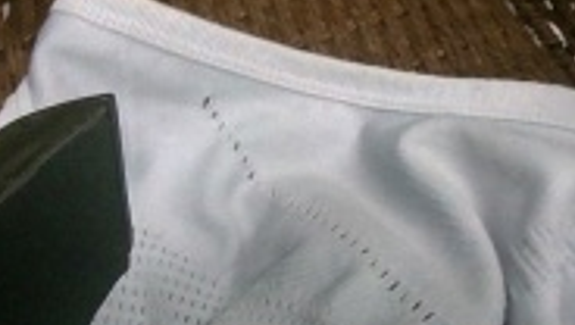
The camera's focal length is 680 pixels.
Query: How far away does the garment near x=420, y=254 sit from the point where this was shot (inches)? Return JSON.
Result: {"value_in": 6.5}
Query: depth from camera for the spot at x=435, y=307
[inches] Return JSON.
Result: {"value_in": 5.9}
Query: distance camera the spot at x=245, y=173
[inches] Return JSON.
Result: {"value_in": 8.2}
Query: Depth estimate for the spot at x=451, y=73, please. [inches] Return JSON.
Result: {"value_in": 9.6}
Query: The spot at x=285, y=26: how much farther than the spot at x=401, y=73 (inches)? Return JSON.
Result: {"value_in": 2.3}
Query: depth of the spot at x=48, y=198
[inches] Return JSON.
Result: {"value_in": 3.1}
